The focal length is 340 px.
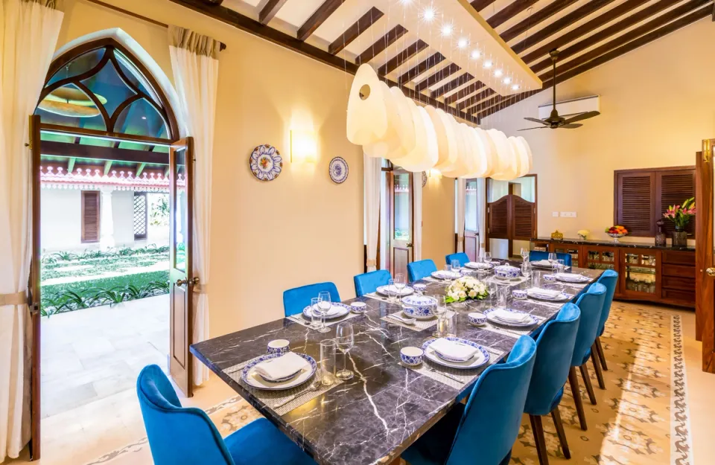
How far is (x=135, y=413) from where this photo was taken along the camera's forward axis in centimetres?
232

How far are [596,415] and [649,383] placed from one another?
815 millimetres

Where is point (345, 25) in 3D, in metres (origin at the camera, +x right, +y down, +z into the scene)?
(-0.11, -1.92, 3.16)

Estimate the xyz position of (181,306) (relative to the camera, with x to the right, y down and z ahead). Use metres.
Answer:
(-1.38, 0.58, 2.67)

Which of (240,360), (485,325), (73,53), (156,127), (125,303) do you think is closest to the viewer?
(240,360)

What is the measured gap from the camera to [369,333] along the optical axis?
1730 mm

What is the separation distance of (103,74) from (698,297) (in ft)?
17.8

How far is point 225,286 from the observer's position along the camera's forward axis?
2.87 meters

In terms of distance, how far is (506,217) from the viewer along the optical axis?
640cm

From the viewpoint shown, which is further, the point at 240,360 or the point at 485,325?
the point at 485,325

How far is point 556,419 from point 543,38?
417 cm

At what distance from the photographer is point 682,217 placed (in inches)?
175

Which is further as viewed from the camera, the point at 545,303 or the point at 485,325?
the point at 545,303

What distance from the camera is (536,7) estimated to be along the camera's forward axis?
355cm

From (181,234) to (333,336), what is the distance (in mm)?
1730

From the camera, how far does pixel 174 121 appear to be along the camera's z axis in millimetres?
2645

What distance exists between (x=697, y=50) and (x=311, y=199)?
18.0 ft

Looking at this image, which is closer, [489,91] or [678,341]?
[678,341]

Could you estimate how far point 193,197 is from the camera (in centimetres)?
252

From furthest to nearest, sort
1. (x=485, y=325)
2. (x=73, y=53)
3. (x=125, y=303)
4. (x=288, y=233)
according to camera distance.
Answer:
(x=125, y=303)
(x=288, y=233)
(x=73, y=53)
(x=485, y=325)

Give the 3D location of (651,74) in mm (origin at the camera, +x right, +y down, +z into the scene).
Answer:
(4199, -2256, 4859)

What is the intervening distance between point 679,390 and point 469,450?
2572mm

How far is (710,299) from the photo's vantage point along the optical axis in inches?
115
